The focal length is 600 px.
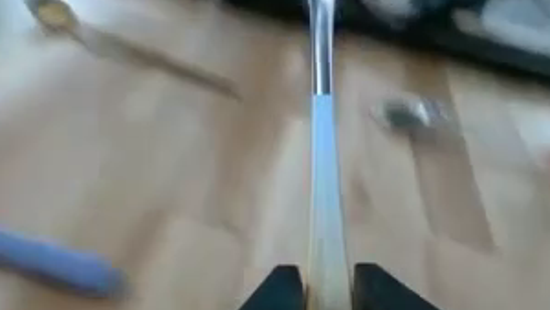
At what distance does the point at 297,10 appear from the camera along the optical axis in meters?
0.59

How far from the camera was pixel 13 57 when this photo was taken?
40.1 centimetres

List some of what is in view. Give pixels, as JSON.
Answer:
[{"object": "orange-handled spoon", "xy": [318, 132]}]

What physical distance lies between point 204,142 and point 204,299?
0.431 feet

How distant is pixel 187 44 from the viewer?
1.591 ft

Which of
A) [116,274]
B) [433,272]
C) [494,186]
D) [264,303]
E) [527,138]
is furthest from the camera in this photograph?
[527,138]

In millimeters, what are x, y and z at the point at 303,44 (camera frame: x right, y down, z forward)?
(26, -99, 543)

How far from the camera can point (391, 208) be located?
34.9 centimetres

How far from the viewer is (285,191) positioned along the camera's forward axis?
339mm

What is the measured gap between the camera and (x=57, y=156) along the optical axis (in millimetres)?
318

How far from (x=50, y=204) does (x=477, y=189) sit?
0.27 metres

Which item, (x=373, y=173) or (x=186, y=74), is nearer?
(x=373, y=173)

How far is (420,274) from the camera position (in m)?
0.30

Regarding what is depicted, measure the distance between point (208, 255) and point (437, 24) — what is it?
15.78 inches

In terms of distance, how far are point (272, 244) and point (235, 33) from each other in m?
0.28

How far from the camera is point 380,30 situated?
0.59 metres

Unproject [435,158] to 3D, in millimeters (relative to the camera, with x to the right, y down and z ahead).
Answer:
(112, 3, 416)

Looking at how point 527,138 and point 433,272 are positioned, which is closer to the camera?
point 433,272
